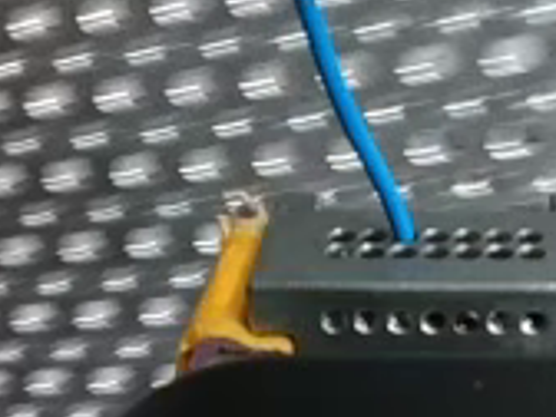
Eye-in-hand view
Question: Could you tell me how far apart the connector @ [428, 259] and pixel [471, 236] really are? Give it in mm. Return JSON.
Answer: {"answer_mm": 7}

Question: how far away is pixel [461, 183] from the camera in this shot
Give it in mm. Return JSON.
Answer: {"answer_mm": 239}

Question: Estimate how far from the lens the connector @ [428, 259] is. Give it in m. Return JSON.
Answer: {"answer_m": 0.119}

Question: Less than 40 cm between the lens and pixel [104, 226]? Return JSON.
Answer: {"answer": true}

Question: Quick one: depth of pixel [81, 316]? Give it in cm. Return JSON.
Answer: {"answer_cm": 29.0}

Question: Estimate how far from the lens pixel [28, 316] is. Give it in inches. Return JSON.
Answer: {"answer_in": 11.7}

